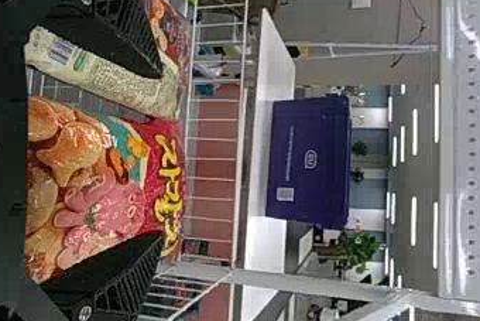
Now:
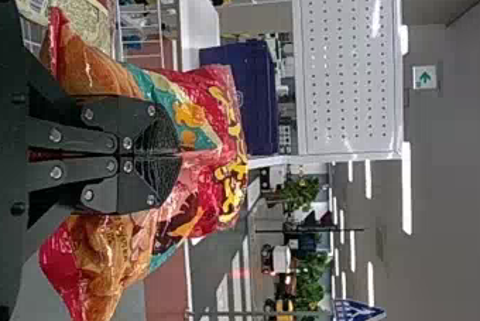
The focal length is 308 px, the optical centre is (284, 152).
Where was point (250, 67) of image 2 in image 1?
[328, 124]
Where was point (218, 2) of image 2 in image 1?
[294, 54]
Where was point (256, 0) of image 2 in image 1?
[335, 54]
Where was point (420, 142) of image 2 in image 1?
out of view
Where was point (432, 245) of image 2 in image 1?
out of view
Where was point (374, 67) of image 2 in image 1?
out of view
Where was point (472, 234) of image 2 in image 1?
out of view
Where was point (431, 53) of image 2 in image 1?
out of view
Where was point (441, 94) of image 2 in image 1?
out of view
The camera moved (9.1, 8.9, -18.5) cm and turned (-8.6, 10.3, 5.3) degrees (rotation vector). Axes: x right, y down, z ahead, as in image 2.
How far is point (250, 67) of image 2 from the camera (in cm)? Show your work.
In image 1: (328, 124)
Lens distortion: small
Without the rotation = (328, 124) rotated by (8.6, -10.3, -5.3) degrees = (268, 75)
Parallax in x = 268 − 250 = 18 px
Pixels from centre = 268 − 284 = -16 px
Depth = (focal length × move right − pixels from centre × move ahead) ÷ parallax = (308 × 9.1 − (-16) × (-18.5)) ÷ 18 = (2802.8 − 296) ÷ 18 = 2506.8 ÷ 18 = 139.3 cm
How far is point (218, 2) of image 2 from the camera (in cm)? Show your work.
In image 1: (294, 54)
Lens distortion: small
Without the rotation = (294, 54) rotated by (8.6, -10.3, -5.3) degrees = (225, 0)
Parallax in x = 225 − 218 = 7 px, too small to triangulate
Estimated depth ≈ 226.8 cm
